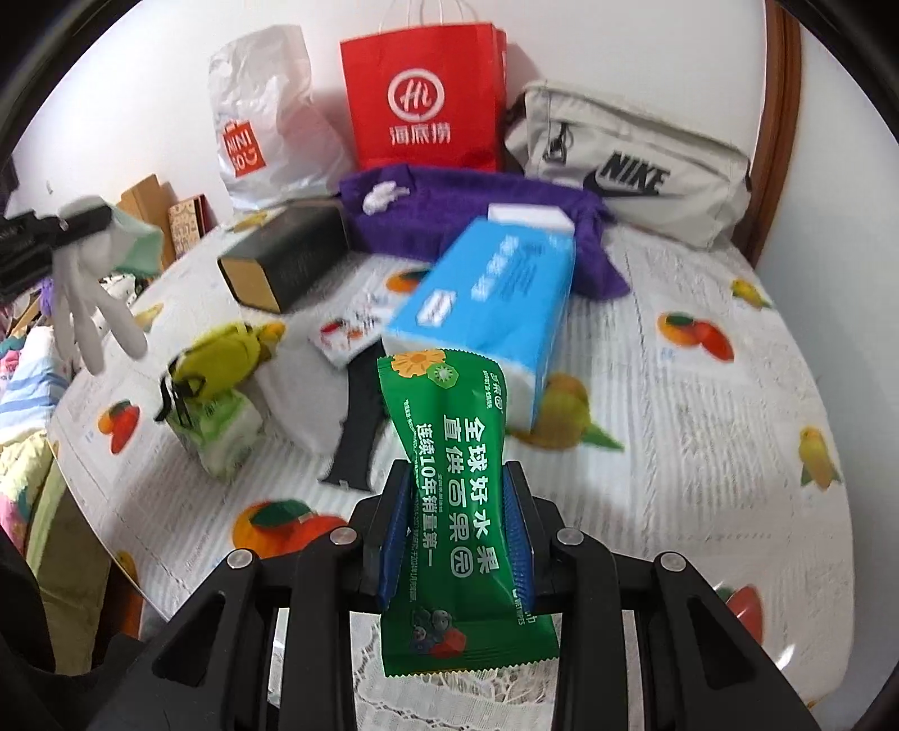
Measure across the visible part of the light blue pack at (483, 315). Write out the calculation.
Real size ≈ 8.7 cm
Edge pixels: (410, 295), (555, 335)
Apparent size = √((555 − 410)² + (335 − 295)²) = 150 px
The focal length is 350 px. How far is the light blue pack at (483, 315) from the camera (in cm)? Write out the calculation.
Distance = focal length × real size ÷ apparent size = 350 × 8.7 ÷ 150 = 20.3 cm
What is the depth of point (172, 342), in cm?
27.5
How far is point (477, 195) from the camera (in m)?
0.434
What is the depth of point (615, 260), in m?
0.331
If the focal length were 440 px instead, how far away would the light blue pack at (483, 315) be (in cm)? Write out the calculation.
Distance = focal length × real size ÷ apparent size = 440 × 8.7 ÷ 150 = 25.5 cm
